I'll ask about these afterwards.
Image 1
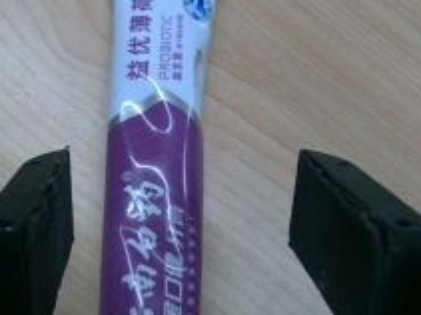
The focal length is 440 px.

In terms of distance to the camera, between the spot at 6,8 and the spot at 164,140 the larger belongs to the spot at 6,8.
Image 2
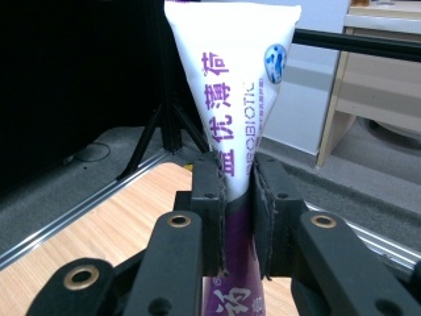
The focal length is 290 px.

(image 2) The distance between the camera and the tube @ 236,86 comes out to 8.4 centimeters.
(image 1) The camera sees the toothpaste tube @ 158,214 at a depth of 13.7 centimeters.
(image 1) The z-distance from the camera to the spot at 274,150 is 17.5 centimeters.
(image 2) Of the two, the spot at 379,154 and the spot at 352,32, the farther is the spot at 379,154.
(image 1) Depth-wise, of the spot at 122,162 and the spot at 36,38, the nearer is the spot at 122,162.
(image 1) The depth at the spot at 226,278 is 15.8 centimeters.
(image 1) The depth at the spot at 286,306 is 16.0 centimeters.
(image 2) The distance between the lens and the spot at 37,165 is 144.6 centimeters.
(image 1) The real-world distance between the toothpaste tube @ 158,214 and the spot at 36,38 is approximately 9.1 centimeters.
